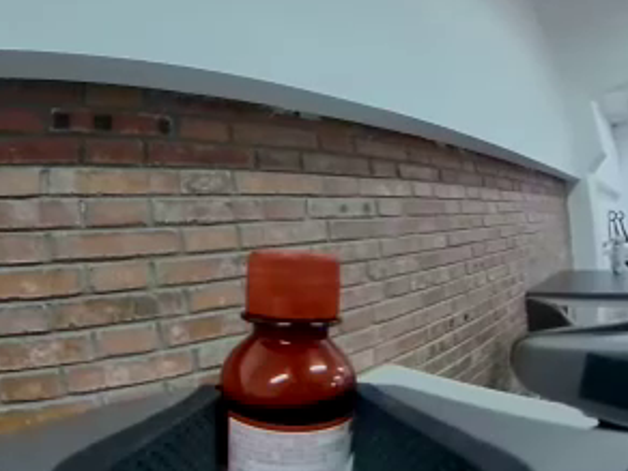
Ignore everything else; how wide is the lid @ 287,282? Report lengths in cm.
2.7
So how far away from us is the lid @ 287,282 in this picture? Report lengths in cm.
9.2
